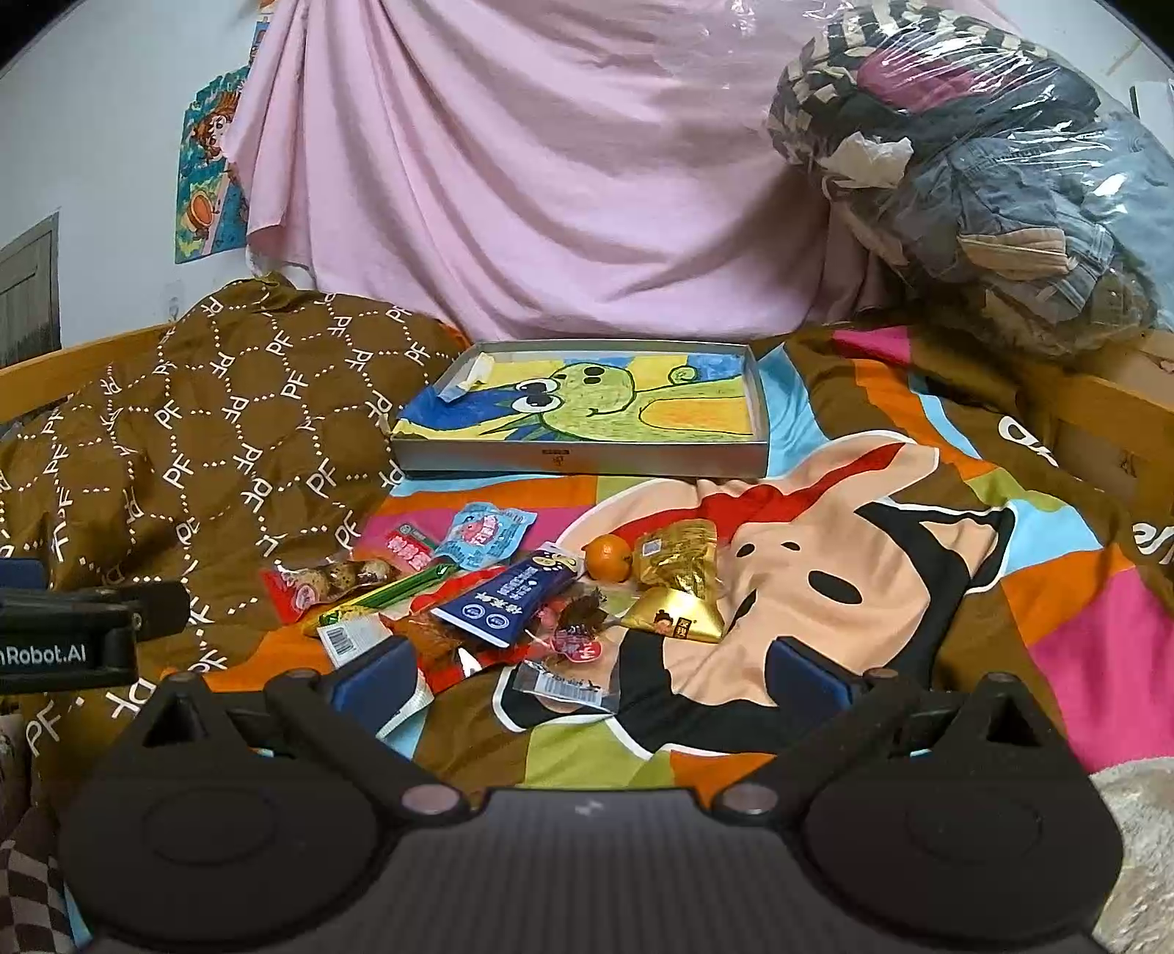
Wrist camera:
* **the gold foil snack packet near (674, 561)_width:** 59 millimetres.
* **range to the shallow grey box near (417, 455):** 506 millimetres.
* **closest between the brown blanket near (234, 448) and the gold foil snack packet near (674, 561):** The gold foil snack packet.
